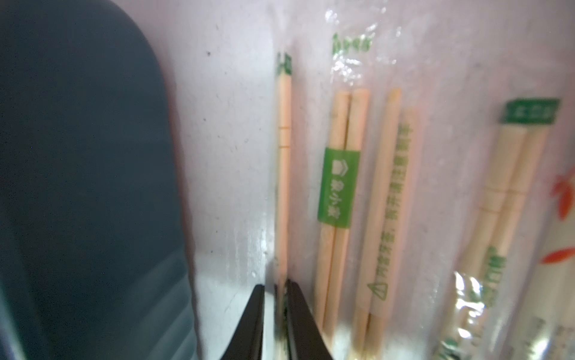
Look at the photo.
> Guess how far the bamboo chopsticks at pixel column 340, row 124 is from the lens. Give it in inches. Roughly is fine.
About 3 in.
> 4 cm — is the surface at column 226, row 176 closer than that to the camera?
no
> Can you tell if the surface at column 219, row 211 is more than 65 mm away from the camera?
yes
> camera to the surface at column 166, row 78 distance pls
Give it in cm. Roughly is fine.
It's 9 cm away.
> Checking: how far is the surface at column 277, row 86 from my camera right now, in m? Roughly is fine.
About 0.08 m.
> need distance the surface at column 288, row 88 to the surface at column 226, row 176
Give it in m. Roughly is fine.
Roughly 0.04 m in a straight line.
